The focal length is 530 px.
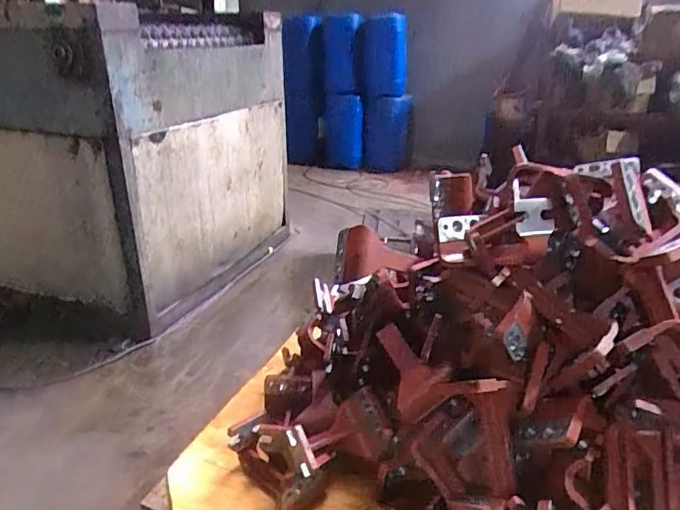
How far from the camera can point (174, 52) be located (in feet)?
5.361

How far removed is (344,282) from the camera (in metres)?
1.009

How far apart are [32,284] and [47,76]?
66.4 cm

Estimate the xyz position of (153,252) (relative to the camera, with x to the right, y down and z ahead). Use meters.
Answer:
(-0.529, -0.008, 1.499)

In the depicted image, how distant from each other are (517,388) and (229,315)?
3.461 feet

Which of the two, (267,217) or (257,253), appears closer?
(257,253)

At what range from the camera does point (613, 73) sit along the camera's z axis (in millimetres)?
2039

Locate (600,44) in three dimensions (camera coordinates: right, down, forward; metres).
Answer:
(1.083, -0.873, 2.194)

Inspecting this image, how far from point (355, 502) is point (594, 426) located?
380 mm

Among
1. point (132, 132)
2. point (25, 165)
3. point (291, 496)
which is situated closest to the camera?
point (291, 496)

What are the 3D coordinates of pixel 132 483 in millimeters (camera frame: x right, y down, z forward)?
(-421, 463, 1069)

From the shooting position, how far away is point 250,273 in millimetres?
1953

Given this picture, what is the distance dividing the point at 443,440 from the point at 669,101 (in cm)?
217.9

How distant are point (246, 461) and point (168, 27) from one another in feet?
4.456

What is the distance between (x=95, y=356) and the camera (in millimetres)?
1532

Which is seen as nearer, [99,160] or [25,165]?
[99,160]

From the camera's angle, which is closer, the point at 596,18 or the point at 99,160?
the point at 99,160

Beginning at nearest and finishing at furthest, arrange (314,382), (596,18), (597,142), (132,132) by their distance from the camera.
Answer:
(314,382) → (132,132) → (596,18) → (597,142)

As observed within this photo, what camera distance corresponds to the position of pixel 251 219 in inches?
83.25

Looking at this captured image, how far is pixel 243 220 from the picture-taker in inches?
79.96

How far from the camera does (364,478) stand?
0.889 metres

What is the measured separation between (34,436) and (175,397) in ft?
1.021

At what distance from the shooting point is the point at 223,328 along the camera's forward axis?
1.562m
